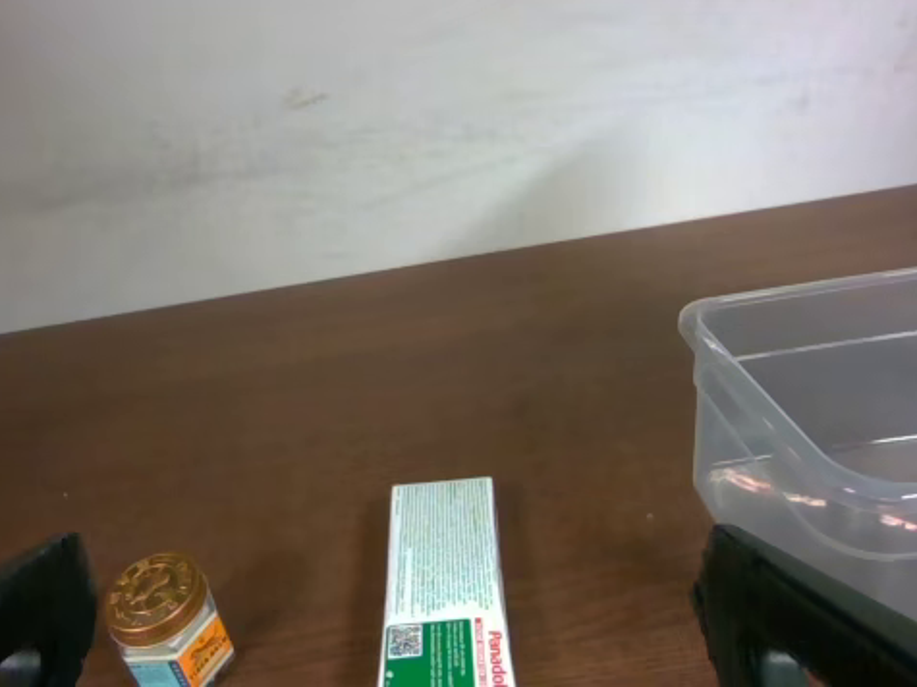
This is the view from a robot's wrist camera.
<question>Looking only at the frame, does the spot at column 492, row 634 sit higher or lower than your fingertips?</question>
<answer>lower</answer>
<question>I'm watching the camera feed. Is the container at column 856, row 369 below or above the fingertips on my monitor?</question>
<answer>above</answer>
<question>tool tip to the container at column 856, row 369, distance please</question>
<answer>12.2 inches</answer>
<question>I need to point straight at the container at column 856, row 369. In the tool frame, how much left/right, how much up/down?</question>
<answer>right by 8.8 inches / down by 2.9 inches</answer>
